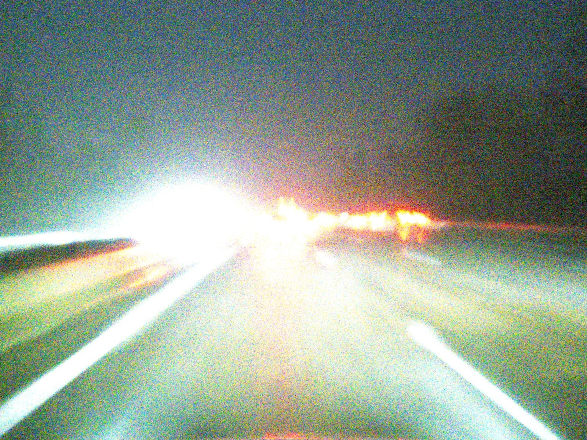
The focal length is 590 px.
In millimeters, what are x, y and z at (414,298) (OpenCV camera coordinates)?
(2279, 1403, 11177)

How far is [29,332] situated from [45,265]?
1.44 metres

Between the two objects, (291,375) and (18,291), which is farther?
(18,291)

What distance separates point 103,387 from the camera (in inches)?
211

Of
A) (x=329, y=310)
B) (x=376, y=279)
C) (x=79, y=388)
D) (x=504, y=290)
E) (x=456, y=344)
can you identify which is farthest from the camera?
(x=376, y=279)

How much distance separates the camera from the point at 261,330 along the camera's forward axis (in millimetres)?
7986

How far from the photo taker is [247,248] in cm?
2902

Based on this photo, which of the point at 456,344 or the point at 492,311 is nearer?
the point at 456,344

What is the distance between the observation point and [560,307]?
10.3 metres

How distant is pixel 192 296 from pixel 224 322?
2903 mm

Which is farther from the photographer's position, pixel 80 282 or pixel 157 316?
pixel 80 282

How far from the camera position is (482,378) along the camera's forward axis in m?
5.75

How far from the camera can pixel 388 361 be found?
21.2 feet

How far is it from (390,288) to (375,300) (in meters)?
2.19

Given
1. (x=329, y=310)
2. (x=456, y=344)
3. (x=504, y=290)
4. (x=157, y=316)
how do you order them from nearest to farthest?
(x=456, y=344)
(x=157, y=316)
(x=329, y=310)
(x=504, y=290)

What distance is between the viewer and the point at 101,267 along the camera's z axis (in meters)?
11.4

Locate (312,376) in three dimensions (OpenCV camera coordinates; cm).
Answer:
(18, 146, 579)

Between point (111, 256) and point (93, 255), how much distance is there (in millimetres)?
1208

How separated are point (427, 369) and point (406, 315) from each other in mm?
3177

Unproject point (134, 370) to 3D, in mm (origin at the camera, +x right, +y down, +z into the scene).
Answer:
(-1578, 1424, 5872)

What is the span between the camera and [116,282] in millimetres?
12035

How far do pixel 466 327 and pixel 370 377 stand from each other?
309 centimetres

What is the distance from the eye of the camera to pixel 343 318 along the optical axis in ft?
29.1
